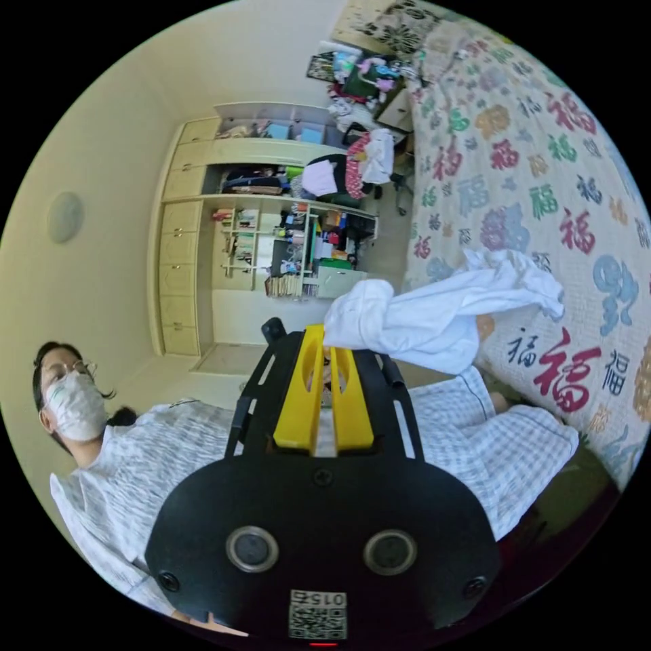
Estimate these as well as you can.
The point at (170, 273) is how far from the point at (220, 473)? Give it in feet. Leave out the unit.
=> 8.8
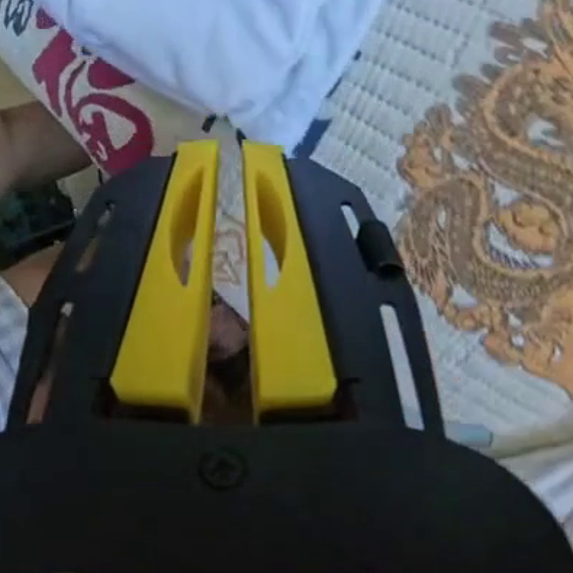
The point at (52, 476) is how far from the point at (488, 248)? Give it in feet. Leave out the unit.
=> 0.5
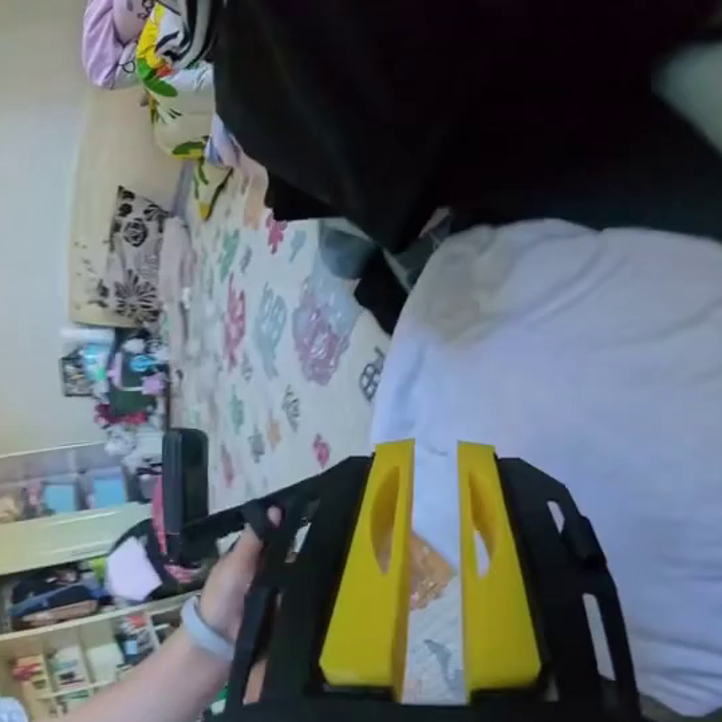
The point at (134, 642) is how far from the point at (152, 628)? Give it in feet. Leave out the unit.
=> 0.8
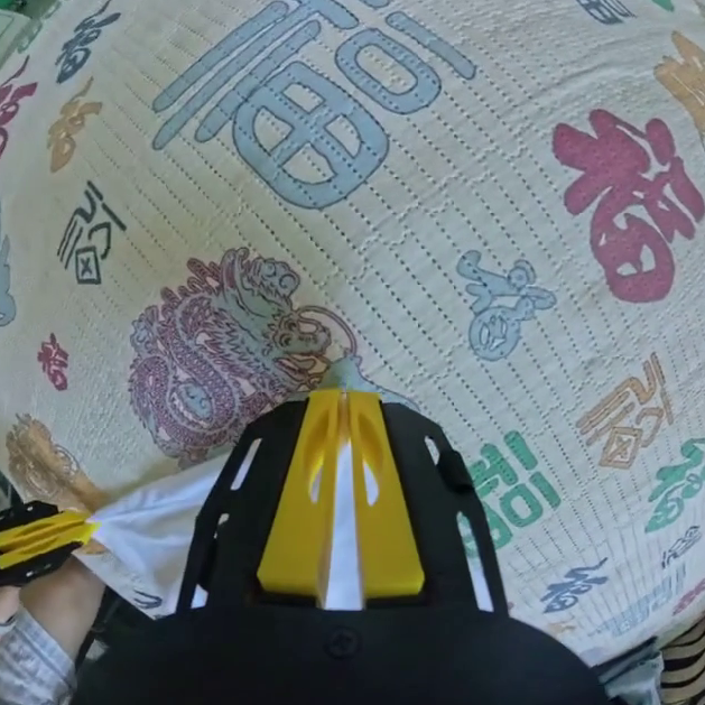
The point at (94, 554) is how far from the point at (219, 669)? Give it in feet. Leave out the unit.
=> 1.3
